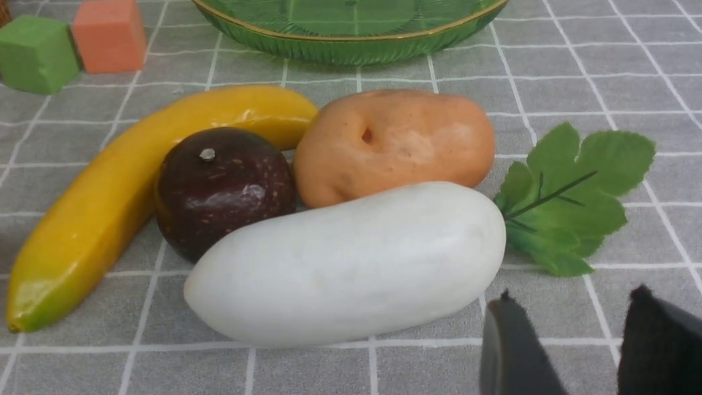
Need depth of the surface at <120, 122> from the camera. 0.365 metres
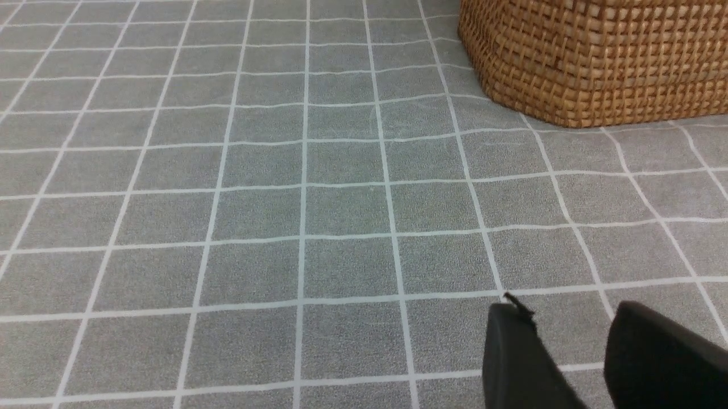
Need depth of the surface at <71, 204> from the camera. 0.273 metres
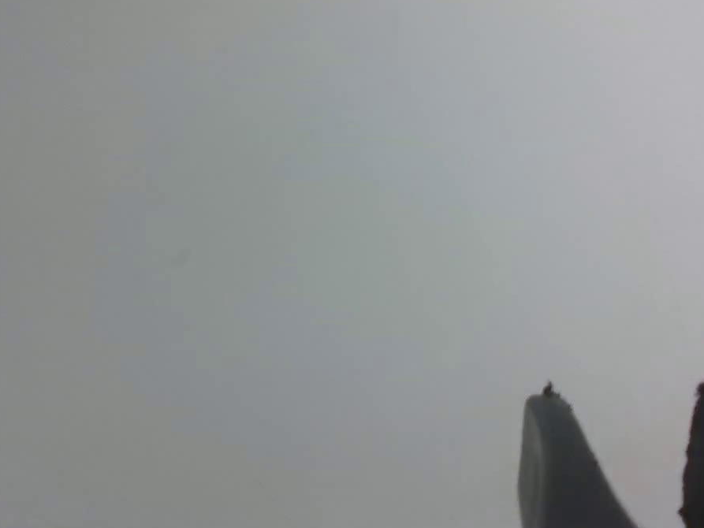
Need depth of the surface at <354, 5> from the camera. 0.405 metres
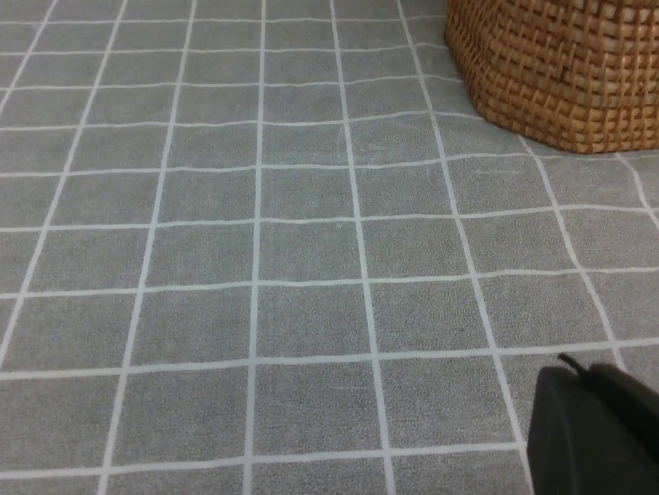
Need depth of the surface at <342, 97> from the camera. 0.362 metres
